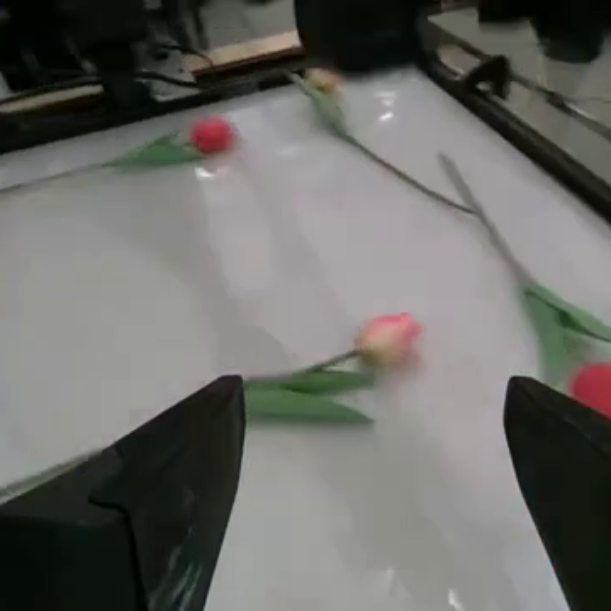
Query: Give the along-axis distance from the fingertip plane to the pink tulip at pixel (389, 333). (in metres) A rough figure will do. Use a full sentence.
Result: Only counting the approach direction, the pink tulip at pixel (389, 333) is forward of the fingertip plane by 0.24 metres.
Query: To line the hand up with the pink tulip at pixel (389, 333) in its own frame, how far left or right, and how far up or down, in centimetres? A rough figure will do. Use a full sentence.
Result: To line the gripper up with the pink tulip at pixel (389, 333) in its own frame, it should move 3 centimetres right and 9 centimetres down.
